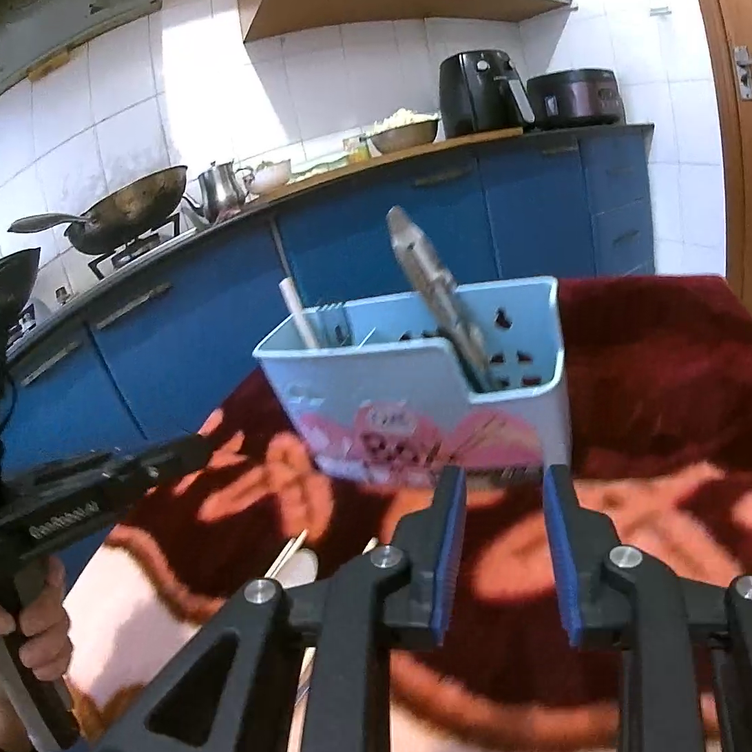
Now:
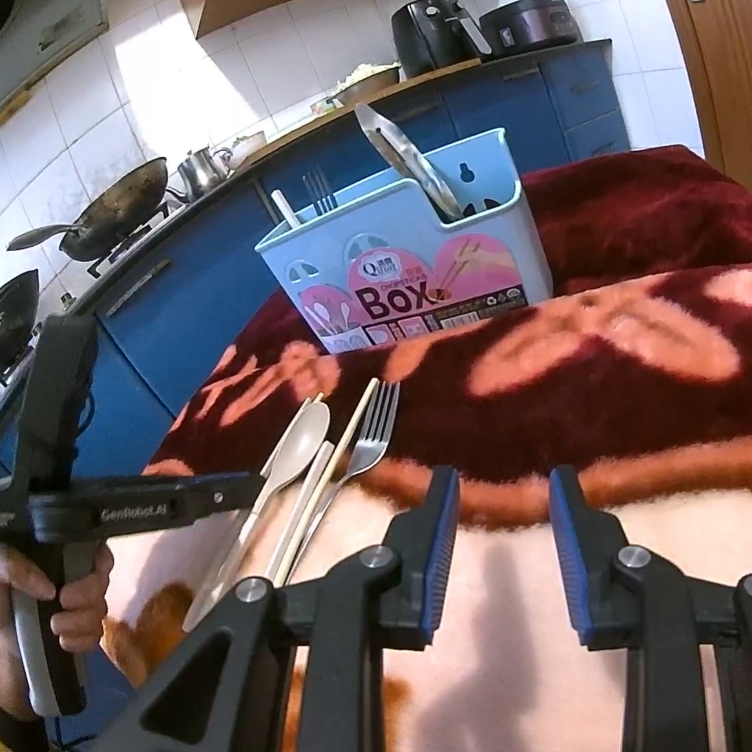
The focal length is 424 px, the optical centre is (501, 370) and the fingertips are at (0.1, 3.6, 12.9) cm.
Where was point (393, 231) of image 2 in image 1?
[413, 390]
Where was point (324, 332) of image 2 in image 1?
[319, 452]
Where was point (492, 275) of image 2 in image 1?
[514, 451]
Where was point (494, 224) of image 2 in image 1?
[527, 406]
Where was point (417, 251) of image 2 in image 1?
[436, 415]
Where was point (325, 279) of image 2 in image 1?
[329, 410]
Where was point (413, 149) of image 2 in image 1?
[447, 277]
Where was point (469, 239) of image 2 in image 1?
[496, 415]
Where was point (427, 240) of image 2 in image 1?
[450, 408]
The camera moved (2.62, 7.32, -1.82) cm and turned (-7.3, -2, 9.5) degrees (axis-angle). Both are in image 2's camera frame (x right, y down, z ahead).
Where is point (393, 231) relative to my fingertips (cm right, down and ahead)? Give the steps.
Same point in image 1: (413, 390)
Lens distortion: too large to triangulate
Estimated depth: about 24.1 cm
Right of the camera: about -6.5 cm
Down from the camera: about -8.5 cm
Offset = (right, down, depth) - fingertips = (-6.5, -8.5, 24.1) - (0.1, 3.6, 12.9) = (-6.6, -12.1, 11.2) cm
Would the fingertips close on that exact spot? no
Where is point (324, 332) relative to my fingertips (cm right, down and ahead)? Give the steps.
Same point in image 1: (319, 452)
Lens distortion: too large to triangulate
Estimated depth: about 31.0 cm
Right of the camera: about -13.9 cm
Down from the camera: about -2.9 cm
Offset = (right, down, depth) - fingertips = (-13.9, -2.9, 31.0) - (0.1, 3.6, 12.9) = (-14.0, -6.5, 18.1) cm
Would the fingertips close on that exact spot? no
